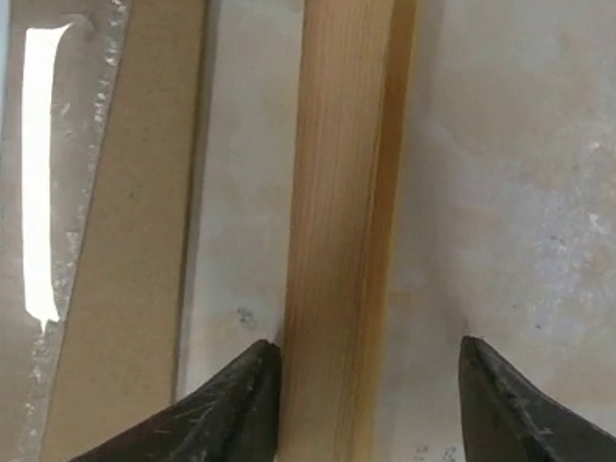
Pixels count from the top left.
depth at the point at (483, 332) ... 146 mm
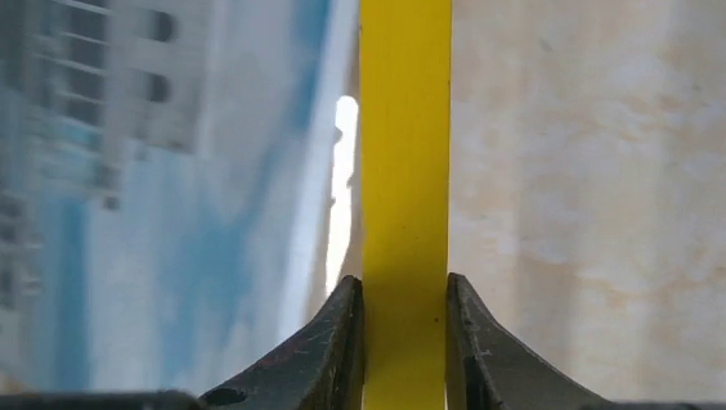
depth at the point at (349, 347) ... 94 mm
